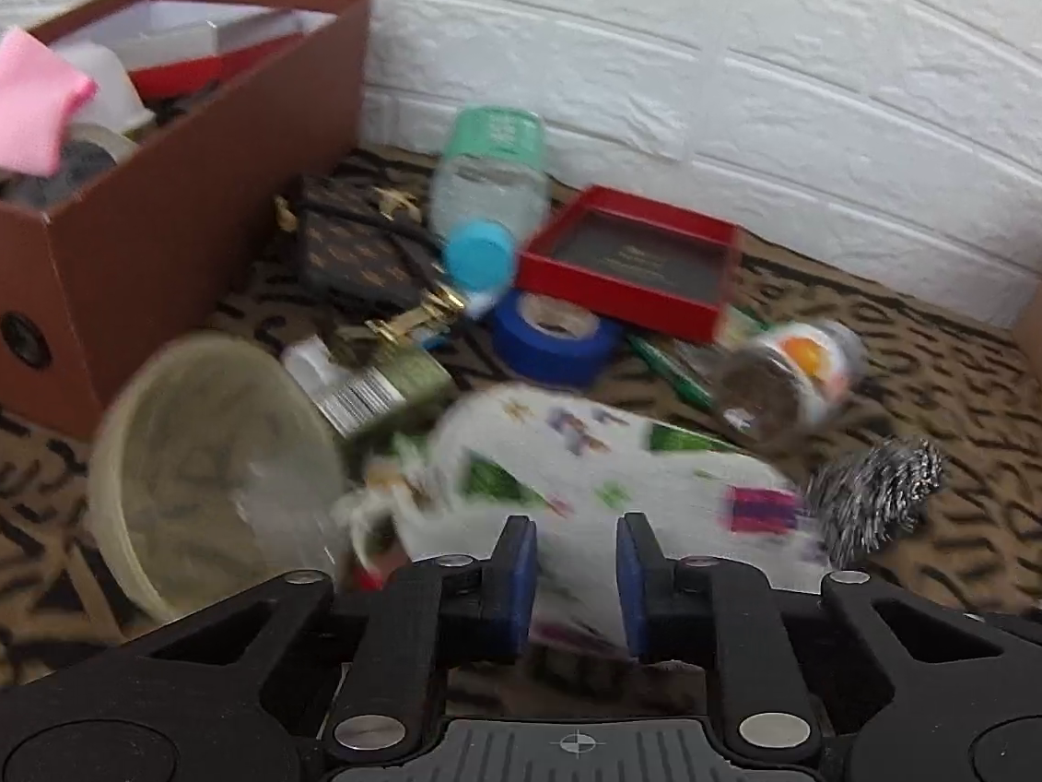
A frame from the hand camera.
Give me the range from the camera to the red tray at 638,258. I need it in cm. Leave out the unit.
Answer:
37.5
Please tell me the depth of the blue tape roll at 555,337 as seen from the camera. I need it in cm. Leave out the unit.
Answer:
30.2
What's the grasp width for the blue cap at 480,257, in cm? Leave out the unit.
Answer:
3.2
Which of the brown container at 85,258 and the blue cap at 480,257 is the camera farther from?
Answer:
blue cap
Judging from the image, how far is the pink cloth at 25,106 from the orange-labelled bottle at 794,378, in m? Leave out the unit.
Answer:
0.338
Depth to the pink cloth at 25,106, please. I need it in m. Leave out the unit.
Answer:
0.198
